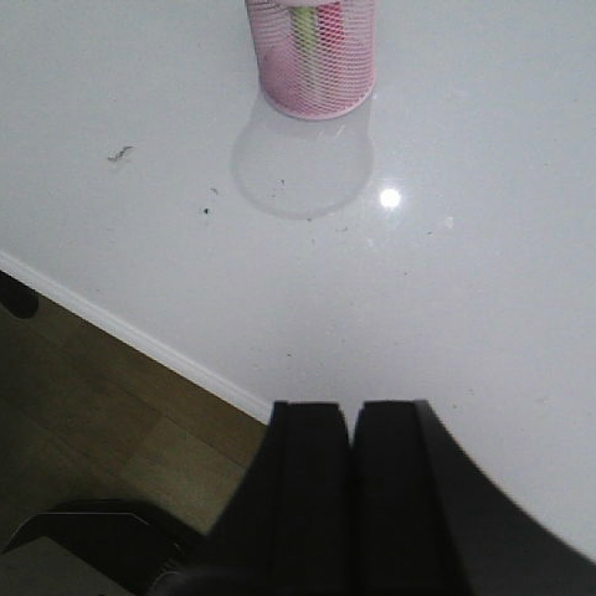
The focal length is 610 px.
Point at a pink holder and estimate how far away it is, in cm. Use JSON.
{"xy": [313, 44], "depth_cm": 35.5}
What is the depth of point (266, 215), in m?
0.382
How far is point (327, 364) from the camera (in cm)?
33.9
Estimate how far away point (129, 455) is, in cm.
105.8
